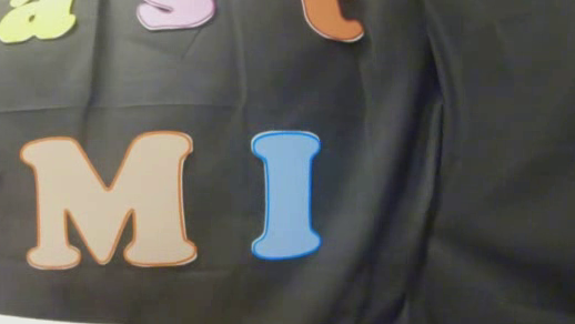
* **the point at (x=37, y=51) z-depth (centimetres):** 63.2
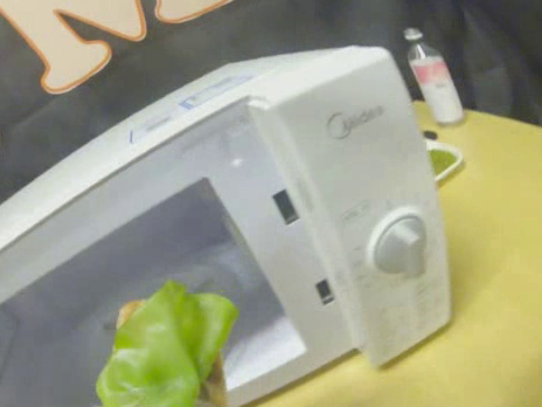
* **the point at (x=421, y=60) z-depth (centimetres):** 53.6
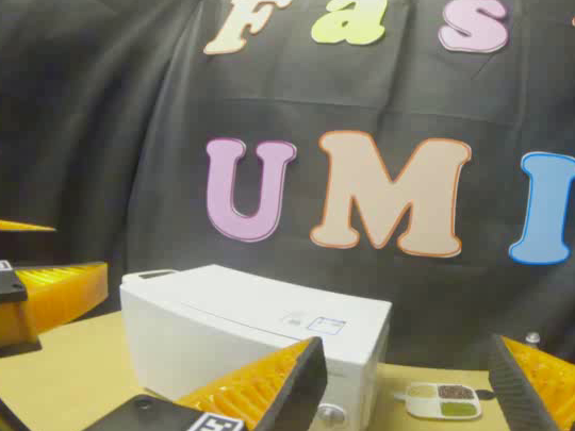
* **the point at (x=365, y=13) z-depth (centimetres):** 78.7
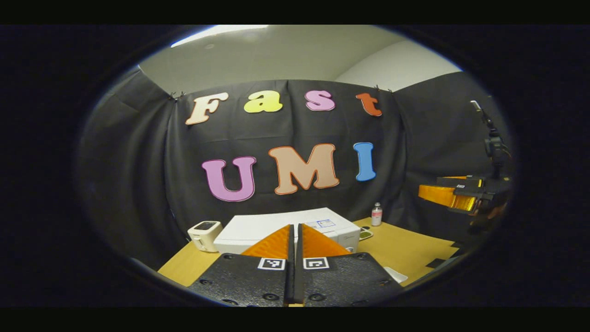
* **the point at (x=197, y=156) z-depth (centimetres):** 65.5
